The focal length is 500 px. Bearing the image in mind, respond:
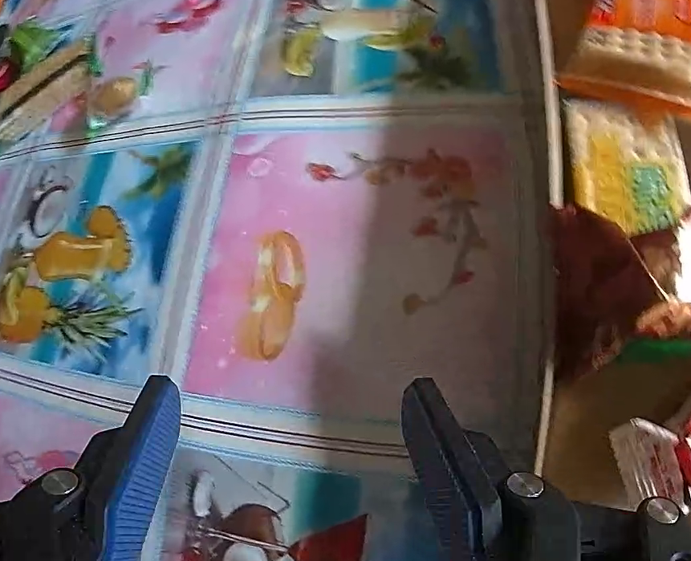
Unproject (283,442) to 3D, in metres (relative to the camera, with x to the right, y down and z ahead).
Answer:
(-0.022, 0.061, 0.178)

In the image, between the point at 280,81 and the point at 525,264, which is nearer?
the point at 525,264

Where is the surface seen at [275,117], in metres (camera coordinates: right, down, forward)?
(-0.033, -0.080, 0.231)

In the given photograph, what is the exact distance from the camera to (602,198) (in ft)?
0.53

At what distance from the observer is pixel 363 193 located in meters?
0.21

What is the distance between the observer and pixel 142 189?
0.771 ft

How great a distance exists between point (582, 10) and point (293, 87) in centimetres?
16.3

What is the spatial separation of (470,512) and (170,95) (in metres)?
0.26

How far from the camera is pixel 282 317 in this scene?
19.5 centimetres

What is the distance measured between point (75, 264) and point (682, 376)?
0.28 meters

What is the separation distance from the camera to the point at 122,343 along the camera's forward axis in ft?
0.68

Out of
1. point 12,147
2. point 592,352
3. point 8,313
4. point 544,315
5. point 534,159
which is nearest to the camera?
point 592,352

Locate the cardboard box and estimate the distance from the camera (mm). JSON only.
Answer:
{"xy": [593, 433], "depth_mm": 152}

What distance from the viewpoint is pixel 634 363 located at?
0.507 ft

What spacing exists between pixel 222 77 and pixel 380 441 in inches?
8.01

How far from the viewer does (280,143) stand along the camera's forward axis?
22.5 centimetres

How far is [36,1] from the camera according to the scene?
0.37 meters

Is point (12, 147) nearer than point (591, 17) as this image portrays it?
No
